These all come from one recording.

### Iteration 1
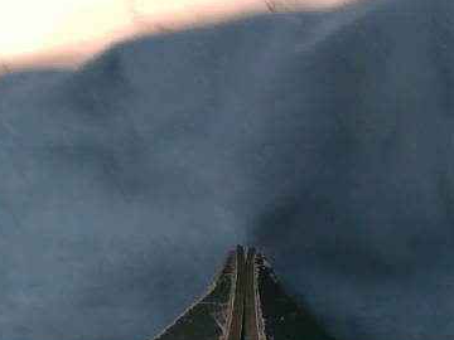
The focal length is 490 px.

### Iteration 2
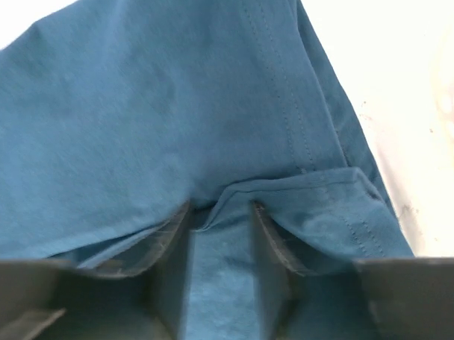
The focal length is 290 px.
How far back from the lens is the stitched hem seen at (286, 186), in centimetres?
Approximately 14 cm.
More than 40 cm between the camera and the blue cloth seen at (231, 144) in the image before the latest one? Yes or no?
No.
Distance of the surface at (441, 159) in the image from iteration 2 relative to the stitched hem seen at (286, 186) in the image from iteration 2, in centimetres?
About 8 cm apart.
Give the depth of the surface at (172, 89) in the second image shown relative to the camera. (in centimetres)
It's 14 cm away.
